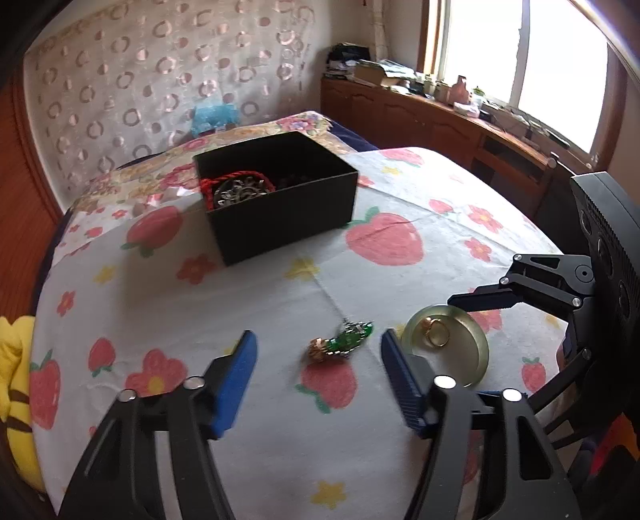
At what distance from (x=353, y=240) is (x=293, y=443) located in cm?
17.1

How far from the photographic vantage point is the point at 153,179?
86.2 centimetres

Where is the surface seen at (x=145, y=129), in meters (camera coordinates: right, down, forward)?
(-1.314, -1.071, 1.268)

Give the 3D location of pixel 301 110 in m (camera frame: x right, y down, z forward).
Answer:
(-0.157, -1.439, 1.844)

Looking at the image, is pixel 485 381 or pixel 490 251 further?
pixel 490 251

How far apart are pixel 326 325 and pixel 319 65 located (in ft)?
7.648

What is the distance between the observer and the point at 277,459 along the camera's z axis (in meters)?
0.108

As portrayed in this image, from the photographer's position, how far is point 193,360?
5.63 inches

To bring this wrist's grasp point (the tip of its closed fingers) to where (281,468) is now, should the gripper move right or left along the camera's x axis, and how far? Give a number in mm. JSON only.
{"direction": "left", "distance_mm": 21}

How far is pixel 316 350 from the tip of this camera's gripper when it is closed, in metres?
0.023

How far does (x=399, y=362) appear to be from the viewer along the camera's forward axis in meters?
0.091

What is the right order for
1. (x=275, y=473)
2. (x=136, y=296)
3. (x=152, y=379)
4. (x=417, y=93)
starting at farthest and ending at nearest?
(x=417, y=93), (x=136, y=296), (x=152, y=379), (x=275, y=473)

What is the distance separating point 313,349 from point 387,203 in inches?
7.38

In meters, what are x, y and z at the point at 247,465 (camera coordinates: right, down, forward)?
(-0.041, 0.110, 0.103)

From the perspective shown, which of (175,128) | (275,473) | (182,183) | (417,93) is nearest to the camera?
(275,473)

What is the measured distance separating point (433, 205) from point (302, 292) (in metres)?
0.199

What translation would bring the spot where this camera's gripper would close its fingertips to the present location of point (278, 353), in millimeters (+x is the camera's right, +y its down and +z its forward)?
(-26, 18, 21)

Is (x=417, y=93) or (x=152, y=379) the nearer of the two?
(x=152, y=379)

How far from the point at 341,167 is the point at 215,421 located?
21.3 cm

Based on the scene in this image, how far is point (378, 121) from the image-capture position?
4.832 feet

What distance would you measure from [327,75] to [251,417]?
2.399 m

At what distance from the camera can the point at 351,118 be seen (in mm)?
1684

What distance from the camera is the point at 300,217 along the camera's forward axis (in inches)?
7.78

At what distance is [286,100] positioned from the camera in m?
1.700

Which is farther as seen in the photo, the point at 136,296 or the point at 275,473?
the point at 136,296

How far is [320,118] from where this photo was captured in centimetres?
118.8

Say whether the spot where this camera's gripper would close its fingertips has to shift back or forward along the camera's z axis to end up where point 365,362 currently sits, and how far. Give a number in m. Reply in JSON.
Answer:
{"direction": "forward", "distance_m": 0.019}
